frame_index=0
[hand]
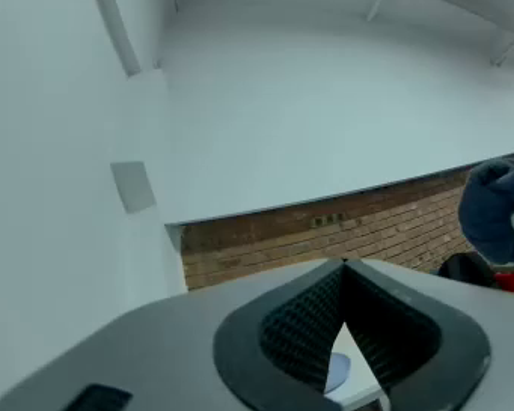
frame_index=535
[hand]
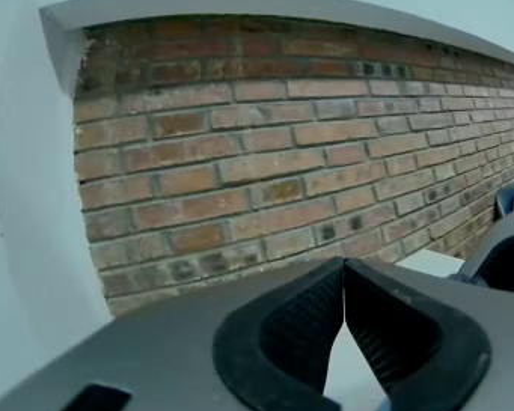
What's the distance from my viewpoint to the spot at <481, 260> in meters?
0.12 m
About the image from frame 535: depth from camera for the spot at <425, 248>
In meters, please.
0.58 m
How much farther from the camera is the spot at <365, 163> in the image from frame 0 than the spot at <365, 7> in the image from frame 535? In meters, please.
0.84 m
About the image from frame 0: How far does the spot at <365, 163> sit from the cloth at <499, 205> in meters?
1.19 m
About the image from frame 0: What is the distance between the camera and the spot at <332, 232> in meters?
1.26 m
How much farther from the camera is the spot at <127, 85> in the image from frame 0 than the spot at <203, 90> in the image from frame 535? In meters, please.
0.57 m
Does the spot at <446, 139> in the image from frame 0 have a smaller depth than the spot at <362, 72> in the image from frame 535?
Nope
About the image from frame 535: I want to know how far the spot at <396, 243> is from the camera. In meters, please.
0.56 m
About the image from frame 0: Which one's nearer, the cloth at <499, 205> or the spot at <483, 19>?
The cloth at <499, 205>
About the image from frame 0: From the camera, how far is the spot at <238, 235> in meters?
1.26 m
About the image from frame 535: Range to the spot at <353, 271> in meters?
0.10 m
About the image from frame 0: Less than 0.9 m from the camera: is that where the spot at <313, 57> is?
Nope
